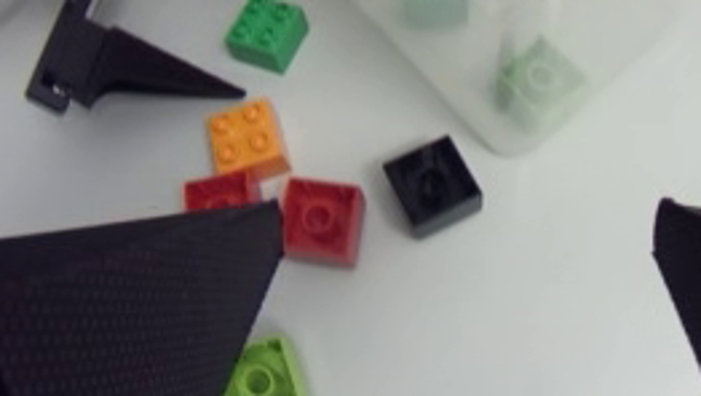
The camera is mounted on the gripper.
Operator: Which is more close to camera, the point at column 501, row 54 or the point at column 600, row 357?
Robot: point at column 501, row 54
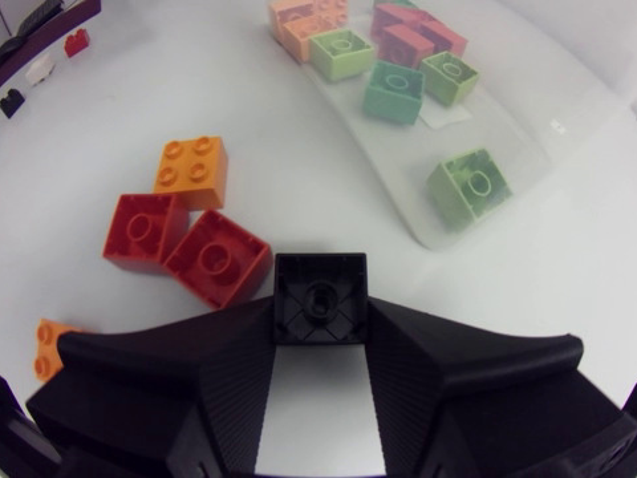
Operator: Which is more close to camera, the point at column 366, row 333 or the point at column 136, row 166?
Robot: point at column 366, row 333
